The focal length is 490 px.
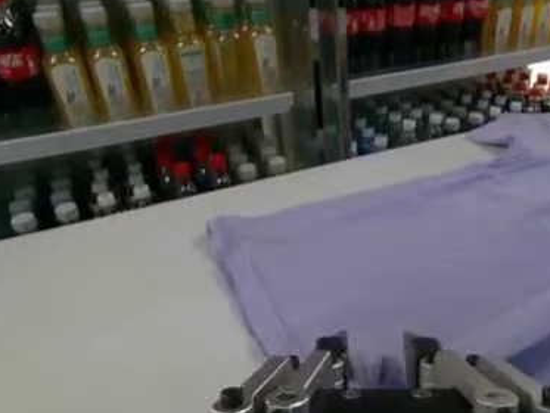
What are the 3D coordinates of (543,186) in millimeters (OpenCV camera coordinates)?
(266, -20, 451)

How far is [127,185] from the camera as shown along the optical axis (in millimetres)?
1081

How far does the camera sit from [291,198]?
18.97 inches

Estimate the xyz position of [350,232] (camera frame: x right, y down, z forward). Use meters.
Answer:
(0.065, 0.022, 0.415)

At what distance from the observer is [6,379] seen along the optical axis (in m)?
0.313

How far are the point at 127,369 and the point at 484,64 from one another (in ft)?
3.803

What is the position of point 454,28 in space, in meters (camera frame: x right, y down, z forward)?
(0.433, -0.428, 1.136)

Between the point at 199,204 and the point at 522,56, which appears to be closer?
the point at 199,204

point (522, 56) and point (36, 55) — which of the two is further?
point (522, 56)

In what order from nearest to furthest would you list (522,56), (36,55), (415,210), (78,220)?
(415,210), (36,55), (78,220), (522,56)

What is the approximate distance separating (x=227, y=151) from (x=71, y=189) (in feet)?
1.122

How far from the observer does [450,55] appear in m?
1.173

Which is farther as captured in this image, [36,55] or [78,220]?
[78,220]

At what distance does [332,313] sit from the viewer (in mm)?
330

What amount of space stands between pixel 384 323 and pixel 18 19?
84.2 centimetres

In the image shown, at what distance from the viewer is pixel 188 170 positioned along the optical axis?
105.3cm

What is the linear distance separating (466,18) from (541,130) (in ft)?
2.259

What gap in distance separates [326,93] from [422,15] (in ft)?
1.131

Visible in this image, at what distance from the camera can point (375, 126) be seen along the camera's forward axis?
1273 mm

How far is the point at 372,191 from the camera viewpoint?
0.473 metres

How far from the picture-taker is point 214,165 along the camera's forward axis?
1066 millimetres

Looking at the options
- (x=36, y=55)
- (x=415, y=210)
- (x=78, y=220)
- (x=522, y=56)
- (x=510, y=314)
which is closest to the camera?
(x=510, y=314)

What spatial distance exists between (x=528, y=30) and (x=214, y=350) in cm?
126.5
